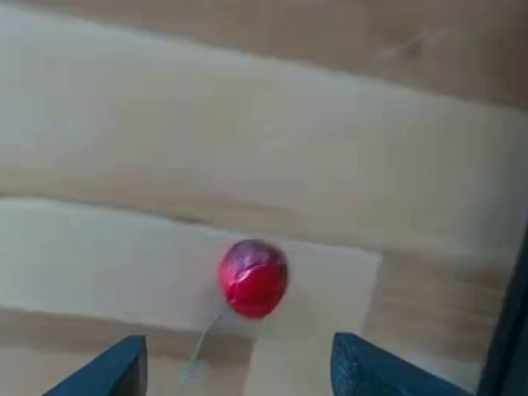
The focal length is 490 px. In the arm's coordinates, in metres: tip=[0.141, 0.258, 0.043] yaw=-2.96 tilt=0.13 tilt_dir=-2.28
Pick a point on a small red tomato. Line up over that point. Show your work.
Small red tomato: at (254, 274)
Going straight down, the gripper lands at: (209, 279)
Offset right in the picture ≈ 0.013 m
Offset up in the picture ≈ 0.005 m
Picture right, in the arm's axes = (cos(yaw), sin(yaw)) = (cos(-2.96), sin(-2.96)) = (-0.984, -0.181)
Picture up, in the arm's axes = (-sin(yaw), cos(yaw)) = (0.181, -0.984)
Move = offset right × picture right + offset up × picture up = 0.013 × (-0.984, -0.181) + 0.005 × (0.181, -0.984) = (-0.012, -0.007) m
New position = tip + move = (0.141, 0.258) + (-0.012, -0.007) = (0.129, 0.251) m
Length of the move = √((-0.012)² + (-0.007)²) = 0.014 m
Lined up before moving (within 0.02 m)? 0.014 < 0.02, so yes
